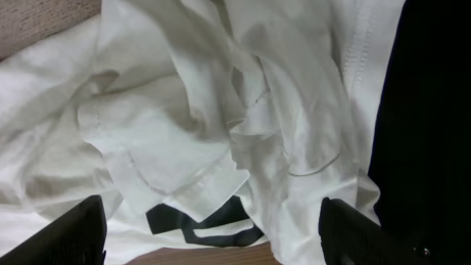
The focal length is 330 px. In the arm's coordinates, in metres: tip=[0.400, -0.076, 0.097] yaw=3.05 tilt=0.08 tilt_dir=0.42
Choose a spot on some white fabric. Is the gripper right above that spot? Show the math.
White fabric: at (122, 103)
Going straight down, the gripper lands at: (232, 87)
Offset right in the picture ≈ -0.055 m
Offset up in the picture ≈ -0.008 m
Picture right, in the arm's axes = (cos(yaw), sin(yaw)) = (cos(3.05), sin(3.05)) = (-0.996, 0.091)
Picture up, in the arm's axes = (-sin(yaw), cos(yaw)) = (-0.091, -0.996)
Move = offset right × picture right + offset up × picture up = -0.055 × (-0.996, 0.091) + (-0.008) × (-0.091, -0.996) = (0.056, 0.003) m
Target = tip + move = (0.400, -0.076) + (0.056, 0.003) = (0.456, -0.073) m
Distance to move = √(0.056² + 0.003²) = 0.056 m
Lined up (within 0.02 m)? 0.056 ≥ 0.02, so no
